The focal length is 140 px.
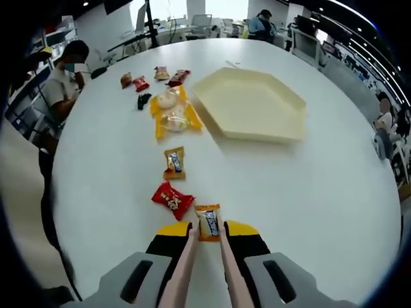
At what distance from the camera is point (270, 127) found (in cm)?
19.5

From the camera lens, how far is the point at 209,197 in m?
0.15

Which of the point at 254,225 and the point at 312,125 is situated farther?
the point at 312,125

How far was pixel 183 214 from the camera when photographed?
135mm

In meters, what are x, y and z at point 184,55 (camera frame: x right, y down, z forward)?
(-0.085, -0.379, 0.386)

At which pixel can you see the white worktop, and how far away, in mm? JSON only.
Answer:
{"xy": [308, 193], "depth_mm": 150}

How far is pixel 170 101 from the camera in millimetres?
217

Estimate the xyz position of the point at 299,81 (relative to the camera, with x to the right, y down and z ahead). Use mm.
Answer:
(294, -251, 314)

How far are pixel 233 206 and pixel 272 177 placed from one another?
6.6 centimetres

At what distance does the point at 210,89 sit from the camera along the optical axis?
0.24 m

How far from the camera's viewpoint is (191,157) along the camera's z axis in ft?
0.58

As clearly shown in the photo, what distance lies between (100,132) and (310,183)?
14.84 inches

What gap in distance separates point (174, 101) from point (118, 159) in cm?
13.6

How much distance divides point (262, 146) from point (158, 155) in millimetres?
148

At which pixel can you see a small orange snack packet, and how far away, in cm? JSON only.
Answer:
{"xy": [207, 222], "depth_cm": 12.6}

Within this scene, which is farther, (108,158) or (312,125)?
(312,125)

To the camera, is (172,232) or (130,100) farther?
(130,100)

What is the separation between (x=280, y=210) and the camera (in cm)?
14.1

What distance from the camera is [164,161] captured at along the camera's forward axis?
0.17 metres
